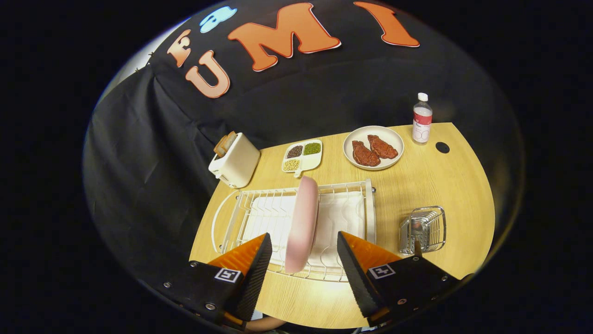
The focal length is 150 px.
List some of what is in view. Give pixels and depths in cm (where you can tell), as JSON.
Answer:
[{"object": "toaster", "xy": [234, 160], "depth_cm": 50.3}, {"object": "worktop", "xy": [417, 185], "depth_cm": 30.3}, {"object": "white wire dish rack", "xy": [356, 218]}, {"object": "bottle", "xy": [422, 118], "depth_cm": 30.0}]

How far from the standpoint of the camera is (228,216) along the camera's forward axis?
0.493 meters

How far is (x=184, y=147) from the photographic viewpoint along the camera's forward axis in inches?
29.88

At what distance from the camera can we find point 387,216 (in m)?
0.295

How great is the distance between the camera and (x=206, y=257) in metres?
0.417

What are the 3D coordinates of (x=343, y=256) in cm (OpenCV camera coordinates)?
(3.6, 8.3, 10.9)

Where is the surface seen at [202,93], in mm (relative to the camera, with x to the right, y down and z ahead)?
(-522, -481, 566)

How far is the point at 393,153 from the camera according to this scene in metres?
0.382

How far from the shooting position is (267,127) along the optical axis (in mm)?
711

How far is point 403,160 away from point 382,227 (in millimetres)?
230

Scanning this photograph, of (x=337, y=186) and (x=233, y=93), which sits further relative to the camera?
(x=233, y=93)

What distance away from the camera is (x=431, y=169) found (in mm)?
310

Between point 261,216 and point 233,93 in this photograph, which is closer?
point 261,216

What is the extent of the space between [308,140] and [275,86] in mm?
289

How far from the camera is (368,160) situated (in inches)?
15.80

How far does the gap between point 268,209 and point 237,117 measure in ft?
1.859

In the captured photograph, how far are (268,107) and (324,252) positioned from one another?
640 millimetres

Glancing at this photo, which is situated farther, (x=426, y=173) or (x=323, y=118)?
(x=323, y=118)
